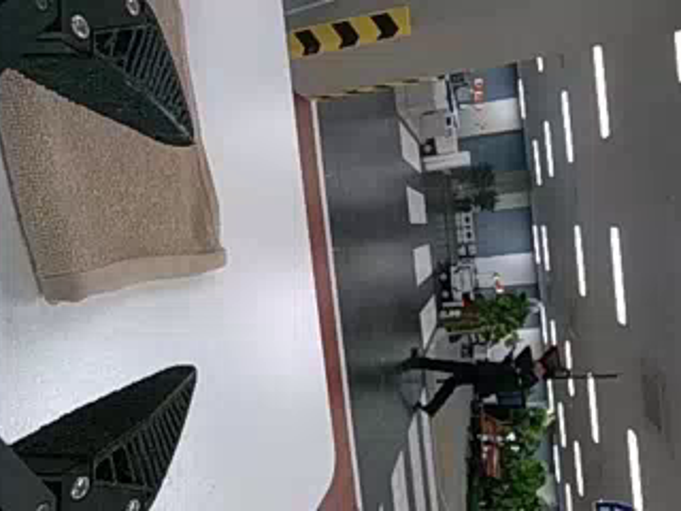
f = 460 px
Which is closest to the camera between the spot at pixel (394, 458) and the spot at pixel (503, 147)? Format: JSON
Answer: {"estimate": "spot at pixel (394, 458)"}
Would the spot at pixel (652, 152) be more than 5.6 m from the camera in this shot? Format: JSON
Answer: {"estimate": false}
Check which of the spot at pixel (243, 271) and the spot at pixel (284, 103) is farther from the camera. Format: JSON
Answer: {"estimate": "spot at pixel (284, 103)"}
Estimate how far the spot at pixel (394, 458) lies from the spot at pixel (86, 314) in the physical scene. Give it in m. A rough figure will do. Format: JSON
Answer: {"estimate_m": 4.58}
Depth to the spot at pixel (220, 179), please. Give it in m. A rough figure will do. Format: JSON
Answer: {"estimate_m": 0.43}
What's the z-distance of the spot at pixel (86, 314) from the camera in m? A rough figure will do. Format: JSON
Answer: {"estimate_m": 0.29}
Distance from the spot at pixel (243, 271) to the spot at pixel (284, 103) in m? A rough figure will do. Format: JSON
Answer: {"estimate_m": 0.24}
